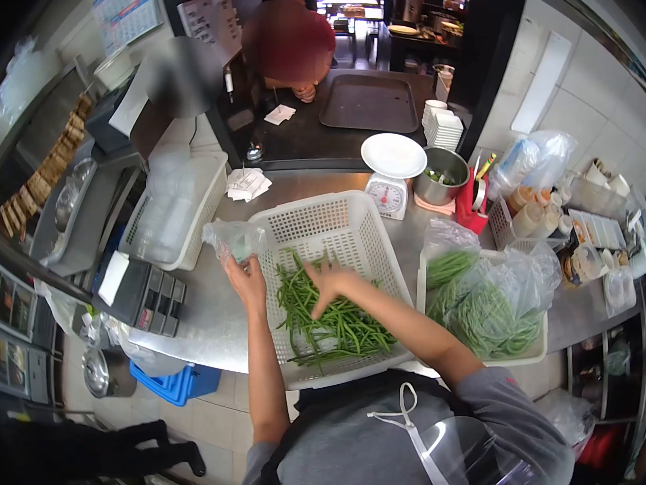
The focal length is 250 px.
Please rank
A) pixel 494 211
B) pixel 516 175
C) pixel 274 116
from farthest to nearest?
pixel 274 116 → pixel 494 211 → pixel 516 175

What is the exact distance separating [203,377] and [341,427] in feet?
3.437

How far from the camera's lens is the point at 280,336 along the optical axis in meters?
0.512

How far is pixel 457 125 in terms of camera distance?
57.2 centimetres

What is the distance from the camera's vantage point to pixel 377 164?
53.1cm

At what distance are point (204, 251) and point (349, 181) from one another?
477mm

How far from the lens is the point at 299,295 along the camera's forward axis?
55.3 cm

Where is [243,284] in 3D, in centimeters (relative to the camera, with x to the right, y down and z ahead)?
(-14.3, 7.5, 42.7)

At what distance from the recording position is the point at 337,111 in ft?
2.777

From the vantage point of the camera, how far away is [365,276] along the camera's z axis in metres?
0.588

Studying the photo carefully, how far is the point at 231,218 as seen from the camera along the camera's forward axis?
0.716 metres

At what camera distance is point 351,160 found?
73.0 centimetres

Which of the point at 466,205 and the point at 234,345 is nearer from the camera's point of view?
the point at 234,345

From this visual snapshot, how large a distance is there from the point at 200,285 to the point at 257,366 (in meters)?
0.366

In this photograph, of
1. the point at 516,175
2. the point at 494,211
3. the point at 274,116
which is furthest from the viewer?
the point at 274,116

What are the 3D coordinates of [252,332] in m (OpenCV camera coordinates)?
(-0.124, 0.155, 0.400)

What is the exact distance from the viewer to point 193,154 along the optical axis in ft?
2.168

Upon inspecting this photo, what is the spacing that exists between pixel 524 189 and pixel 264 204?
72.6 cm

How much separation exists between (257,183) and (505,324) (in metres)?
0.741

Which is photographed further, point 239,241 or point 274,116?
point 274,116

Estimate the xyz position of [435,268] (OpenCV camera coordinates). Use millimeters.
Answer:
(238, 55, 488)

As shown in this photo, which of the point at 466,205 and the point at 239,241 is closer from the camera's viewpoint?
the point at 239,241

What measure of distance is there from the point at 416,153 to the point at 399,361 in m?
0.465
